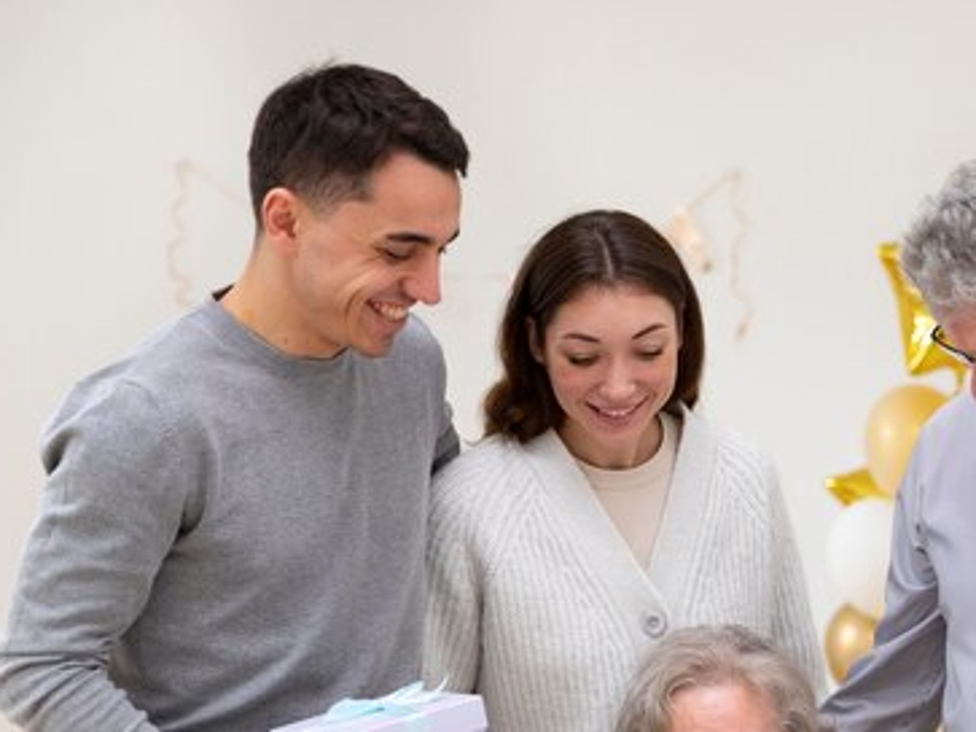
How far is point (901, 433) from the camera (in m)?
4.516
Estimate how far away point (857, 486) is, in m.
4.723
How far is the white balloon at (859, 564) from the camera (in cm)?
448.8
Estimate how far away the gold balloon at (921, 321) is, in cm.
434.0
